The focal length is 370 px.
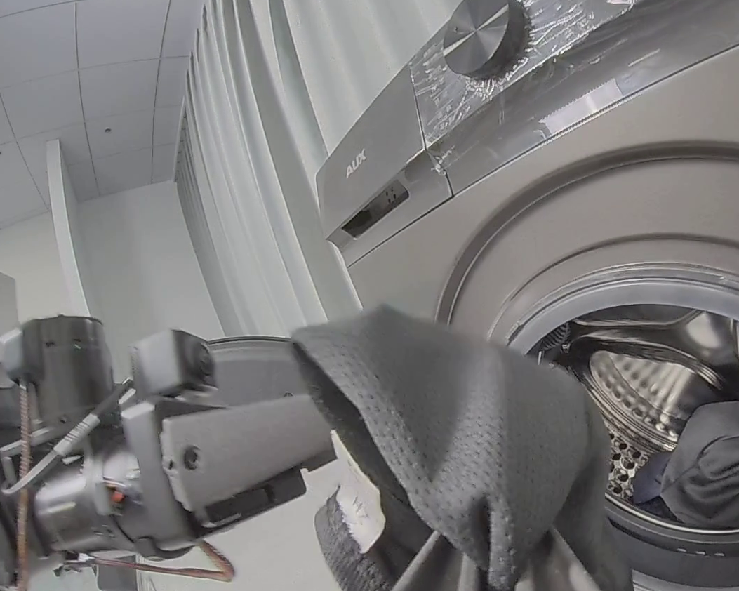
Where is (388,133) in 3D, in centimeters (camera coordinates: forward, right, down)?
(31.0, 1.1, -14.1)

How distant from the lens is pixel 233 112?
1868 millimetres

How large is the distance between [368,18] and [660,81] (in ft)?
3.984

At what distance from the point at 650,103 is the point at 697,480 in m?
0.400

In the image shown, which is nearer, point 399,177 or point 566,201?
point 566,201

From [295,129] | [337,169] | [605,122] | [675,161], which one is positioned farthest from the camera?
[295,129]

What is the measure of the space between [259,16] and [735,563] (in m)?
2.239

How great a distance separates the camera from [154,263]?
4.084 metres

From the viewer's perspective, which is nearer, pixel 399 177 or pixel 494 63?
pixel 494 63

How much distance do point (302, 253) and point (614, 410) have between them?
1.384 m

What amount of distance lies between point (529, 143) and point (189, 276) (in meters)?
4.584

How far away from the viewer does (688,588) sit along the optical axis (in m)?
0.183

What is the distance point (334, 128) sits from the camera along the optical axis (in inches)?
52.18

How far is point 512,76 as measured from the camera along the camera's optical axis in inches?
7.42

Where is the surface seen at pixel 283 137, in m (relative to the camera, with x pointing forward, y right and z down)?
(1.556, -0.396, -0.668)

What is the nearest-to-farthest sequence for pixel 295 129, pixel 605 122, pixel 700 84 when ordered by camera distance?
1. pixel 700 84
2. pixel 605 122
3. pixel 295 129

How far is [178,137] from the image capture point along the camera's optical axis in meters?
3.497

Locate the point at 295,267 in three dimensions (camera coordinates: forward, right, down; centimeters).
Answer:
(175.3, -34.8, -13.1)

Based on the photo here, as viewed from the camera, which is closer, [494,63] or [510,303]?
[494,63]

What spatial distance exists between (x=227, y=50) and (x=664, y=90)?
2274 mm

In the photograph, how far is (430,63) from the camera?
0.252 meters

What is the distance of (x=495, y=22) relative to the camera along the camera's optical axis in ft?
0.586

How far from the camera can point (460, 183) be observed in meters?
0.259
